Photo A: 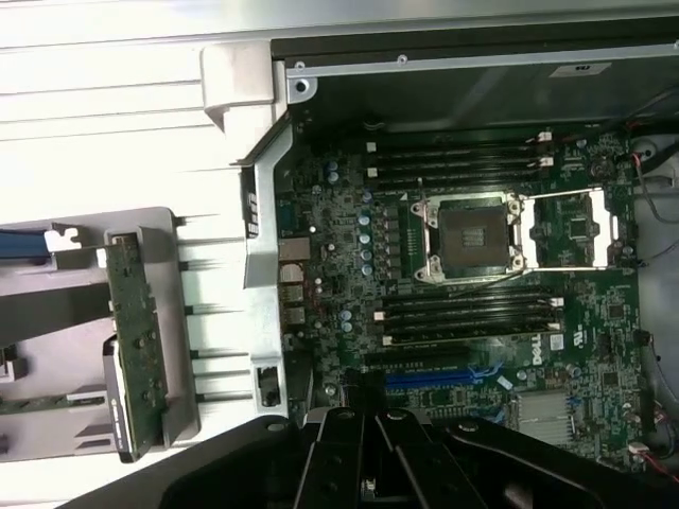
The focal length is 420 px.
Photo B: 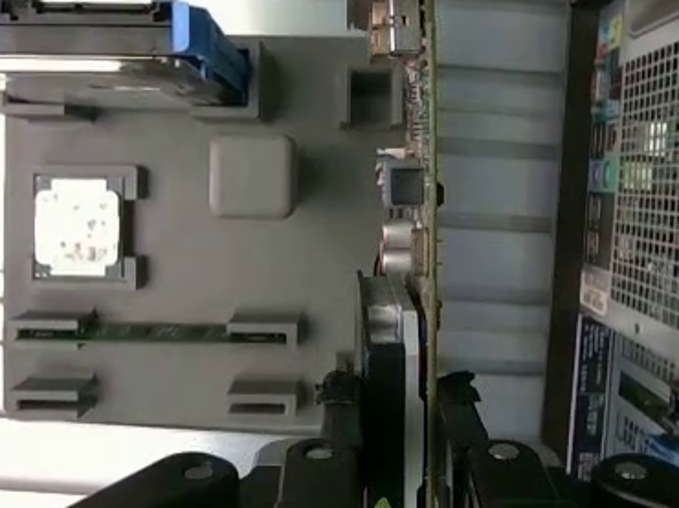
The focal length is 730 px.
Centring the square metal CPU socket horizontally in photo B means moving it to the right.
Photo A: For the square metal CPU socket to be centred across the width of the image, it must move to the left.
